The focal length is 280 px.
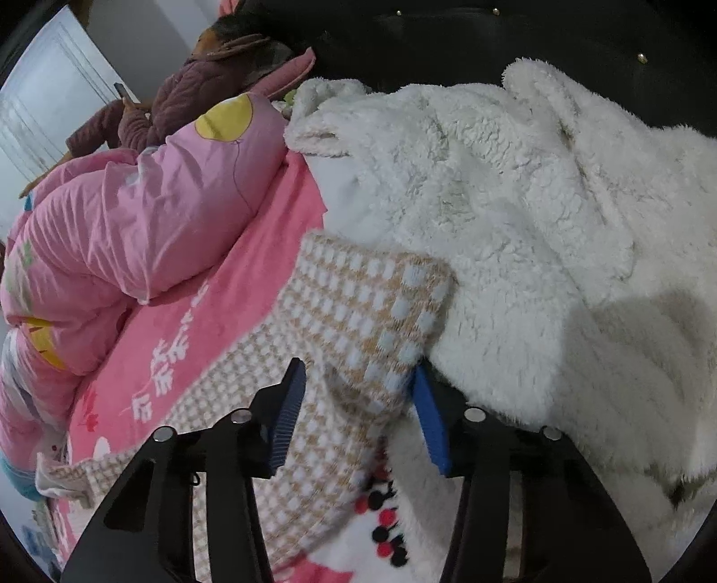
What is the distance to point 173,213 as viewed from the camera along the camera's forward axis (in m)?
0.246

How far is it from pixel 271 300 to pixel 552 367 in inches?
7.69

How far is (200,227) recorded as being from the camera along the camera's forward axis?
26.4cm

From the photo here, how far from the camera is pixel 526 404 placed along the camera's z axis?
79mm

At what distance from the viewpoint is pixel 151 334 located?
0.276m

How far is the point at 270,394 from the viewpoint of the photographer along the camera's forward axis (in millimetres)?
89

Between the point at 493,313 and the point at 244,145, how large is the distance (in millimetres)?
313

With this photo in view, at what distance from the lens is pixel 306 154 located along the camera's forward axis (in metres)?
0.264

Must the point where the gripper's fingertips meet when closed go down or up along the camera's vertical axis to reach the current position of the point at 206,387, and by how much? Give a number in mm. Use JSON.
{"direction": "down", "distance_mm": 32}

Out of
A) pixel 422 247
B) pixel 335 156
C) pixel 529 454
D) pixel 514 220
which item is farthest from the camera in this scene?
pixel 335 156

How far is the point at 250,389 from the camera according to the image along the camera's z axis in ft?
0.546

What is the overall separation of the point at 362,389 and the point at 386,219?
0.317 ft

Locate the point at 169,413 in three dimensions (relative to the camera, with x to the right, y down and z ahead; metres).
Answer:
(-0.164, 0.100, 0.186)

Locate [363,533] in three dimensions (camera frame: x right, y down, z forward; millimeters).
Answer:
(3, 122, 106)

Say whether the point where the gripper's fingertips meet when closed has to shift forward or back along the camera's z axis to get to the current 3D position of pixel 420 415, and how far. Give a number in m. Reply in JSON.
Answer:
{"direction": "back", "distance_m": 0.035}

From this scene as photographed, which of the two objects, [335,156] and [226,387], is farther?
[335,156]

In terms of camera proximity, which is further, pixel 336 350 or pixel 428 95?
pixel 428 95

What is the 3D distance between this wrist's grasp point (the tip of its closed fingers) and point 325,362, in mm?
20

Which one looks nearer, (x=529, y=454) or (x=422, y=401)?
(x=529, y=454)

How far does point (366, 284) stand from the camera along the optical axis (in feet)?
0.427

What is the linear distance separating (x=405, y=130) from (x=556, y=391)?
0.554 feet

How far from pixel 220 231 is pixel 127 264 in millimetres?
136

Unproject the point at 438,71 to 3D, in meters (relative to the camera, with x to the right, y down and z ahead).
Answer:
(0.115, -0.322, 0.284)

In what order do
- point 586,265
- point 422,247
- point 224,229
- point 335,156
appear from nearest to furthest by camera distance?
point 586,265, point 422,247, point 335,156, point 224,229

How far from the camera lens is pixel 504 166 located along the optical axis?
11.8cm

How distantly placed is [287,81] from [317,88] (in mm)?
297

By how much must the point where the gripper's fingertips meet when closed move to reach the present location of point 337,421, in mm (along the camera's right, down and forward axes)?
(-11, 23, -4)
